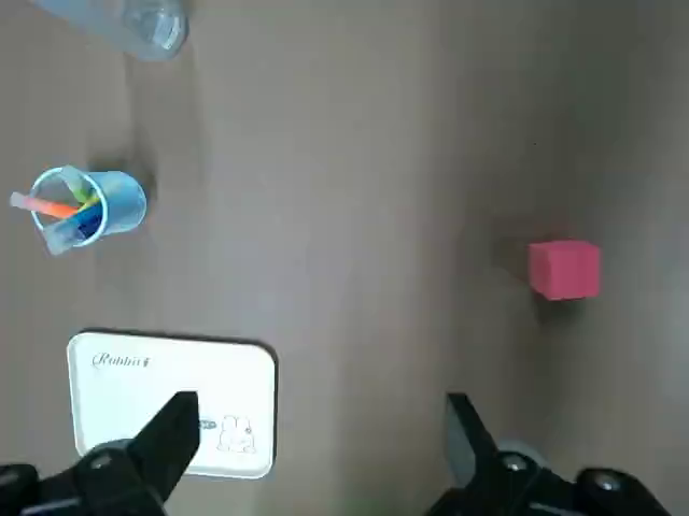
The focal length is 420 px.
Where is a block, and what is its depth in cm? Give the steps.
Location: (563, 266)
Edges: (564, 241), (564, 299)
Apparent span = 299 - 241 = 58 px
Physical span ≈ 7.4 cm
Distance = focal length × physical span / apparent span = 420 × 7.4 / 58 = 53.6 cm
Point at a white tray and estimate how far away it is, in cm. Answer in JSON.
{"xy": [123, 375], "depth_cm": 61.4}
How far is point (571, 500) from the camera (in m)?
0.091
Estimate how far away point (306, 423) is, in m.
0.623
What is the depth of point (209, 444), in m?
0.635
